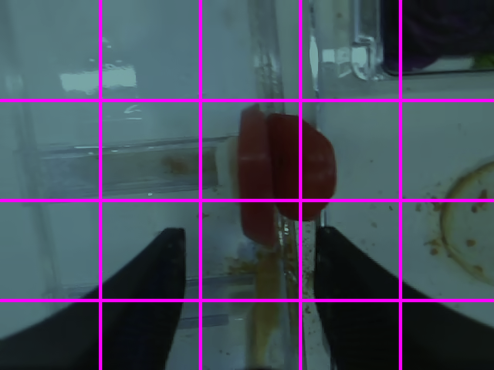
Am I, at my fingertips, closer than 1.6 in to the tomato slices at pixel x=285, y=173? no
